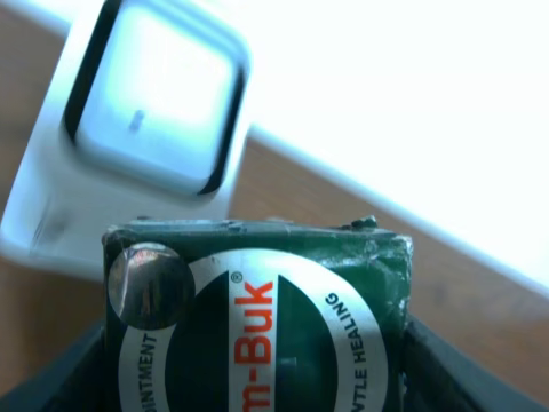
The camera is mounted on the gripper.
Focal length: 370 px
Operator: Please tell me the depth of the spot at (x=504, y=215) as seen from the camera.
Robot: ~39.6 cm
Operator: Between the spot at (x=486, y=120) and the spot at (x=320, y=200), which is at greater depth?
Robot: the spot at (x=320, y=200)
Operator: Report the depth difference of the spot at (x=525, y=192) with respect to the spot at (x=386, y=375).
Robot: ~28.8 cm
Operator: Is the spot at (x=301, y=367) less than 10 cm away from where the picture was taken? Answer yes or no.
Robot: yes
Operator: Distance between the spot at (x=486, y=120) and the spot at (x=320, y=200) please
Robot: ~14.0 cm
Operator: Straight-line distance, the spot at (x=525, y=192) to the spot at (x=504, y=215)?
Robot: ~4.1 cm
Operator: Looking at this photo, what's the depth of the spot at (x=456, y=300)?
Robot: ~42.4 cm
